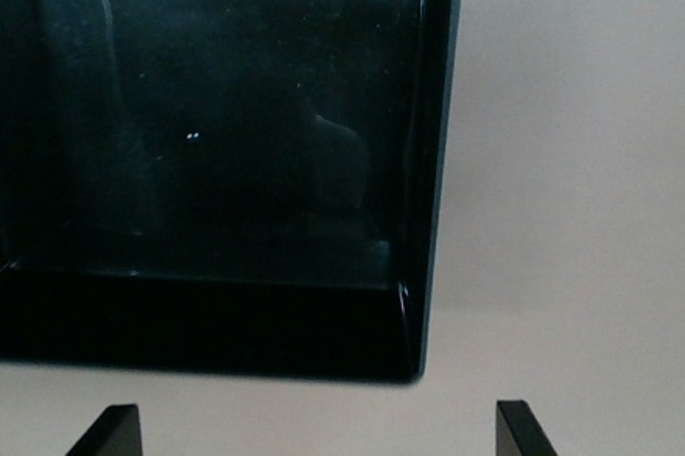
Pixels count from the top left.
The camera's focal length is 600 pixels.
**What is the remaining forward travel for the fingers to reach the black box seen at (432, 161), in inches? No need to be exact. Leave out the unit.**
7

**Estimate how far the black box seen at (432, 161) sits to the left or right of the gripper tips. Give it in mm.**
53 to the right

